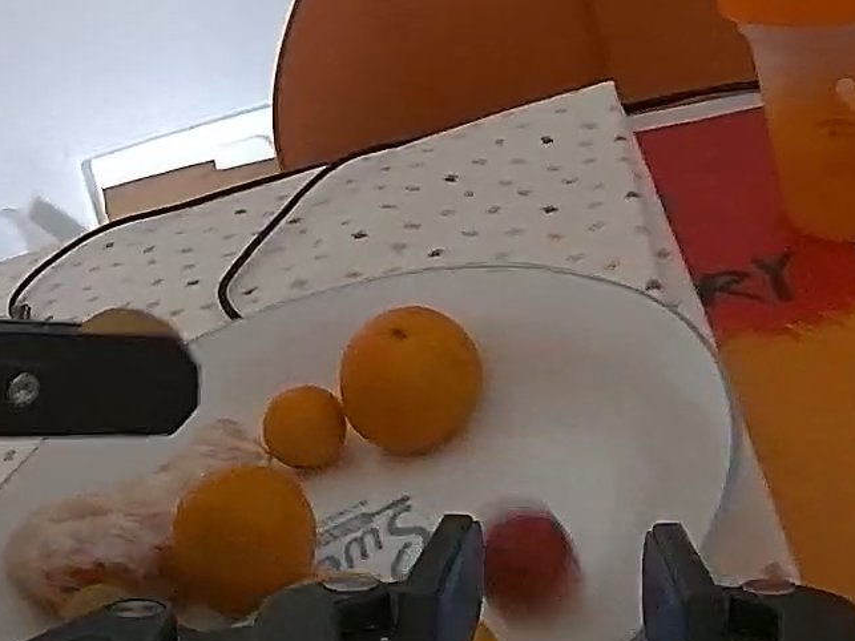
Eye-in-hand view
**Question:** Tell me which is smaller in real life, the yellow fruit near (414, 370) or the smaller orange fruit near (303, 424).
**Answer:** smaller orange fruit

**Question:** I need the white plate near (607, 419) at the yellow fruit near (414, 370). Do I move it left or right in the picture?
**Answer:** left

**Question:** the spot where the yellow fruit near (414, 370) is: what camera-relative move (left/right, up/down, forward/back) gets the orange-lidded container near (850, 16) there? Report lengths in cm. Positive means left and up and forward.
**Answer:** (+13.3, -11.1, -3.8)

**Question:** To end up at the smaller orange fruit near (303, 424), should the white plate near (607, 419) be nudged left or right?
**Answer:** left

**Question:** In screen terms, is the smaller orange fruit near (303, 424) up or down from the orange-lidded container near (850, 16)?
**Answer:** down

